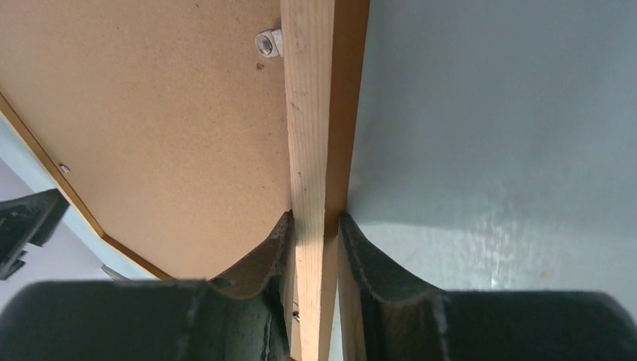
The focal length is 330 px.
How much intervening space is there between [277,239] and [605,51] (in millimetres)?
95

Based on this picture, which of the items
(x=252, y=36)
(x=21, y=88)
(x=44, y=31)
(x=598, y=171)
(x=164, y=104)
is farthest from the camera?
(x=21, y=88)

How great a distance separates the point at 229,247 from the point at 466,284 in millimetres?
158

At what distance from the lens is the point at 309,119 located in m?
0.106

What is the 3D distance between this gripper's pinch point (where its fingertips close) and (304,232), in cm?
1.2

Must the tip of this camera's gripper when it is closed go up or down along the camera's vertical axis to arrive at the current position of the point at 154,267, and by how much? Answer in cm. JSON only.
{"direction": "down", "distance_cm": 8.8}

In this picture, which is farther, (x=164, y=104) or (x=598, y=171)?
(x=164, y=104)

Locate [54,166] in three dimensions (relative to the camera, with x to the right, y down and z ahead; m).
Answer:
(-0.286, -0.015, 0.344)

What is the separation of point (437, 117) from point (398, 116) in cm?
1.2

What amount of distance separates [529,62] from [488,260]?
0.073 metres

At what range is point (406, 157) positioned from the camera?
0.110m

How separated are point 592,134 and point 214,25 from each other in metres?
0.118

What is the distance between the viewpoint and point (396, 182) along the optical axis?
11.9cm

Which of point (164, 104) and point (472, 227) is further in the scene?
point (164, 104)

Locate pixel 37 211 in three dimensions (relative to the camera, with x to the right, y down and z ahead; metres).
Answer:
(-0.275, 0.030, 0.311)

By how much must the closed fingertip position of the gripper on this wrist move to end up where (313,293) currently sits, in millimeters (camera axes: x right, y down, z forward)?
(-2, 42, 19)

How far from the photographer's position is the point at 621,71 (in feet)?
0.221

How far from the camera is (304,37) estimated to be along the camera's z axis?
9.2 cm

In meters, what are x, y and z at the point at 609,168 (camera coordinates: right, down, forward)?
(0.071, -0.003, 0.079)

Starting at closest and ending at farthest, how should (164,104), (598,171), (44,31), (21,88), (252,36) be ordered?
1. (598,171)
2. (252,36)
3. (164,104)
4. (44,31)
5. (21,88)

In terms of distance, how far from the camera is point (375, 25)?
0.089 m

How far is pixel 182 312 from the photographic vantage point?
0.031 meters

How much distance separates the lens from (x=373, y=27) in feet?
0.293

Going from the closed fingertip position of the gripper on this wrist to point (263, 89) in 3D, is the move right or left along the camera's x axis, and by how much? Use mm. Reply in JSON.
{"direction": "left", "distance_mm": 20}

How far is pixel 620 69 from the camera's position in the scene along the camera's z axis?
67 mm

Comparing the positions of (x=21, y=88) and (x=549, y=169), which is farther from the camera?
(x=21, y=88)

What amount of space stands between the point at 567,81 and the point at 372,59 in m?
0.048
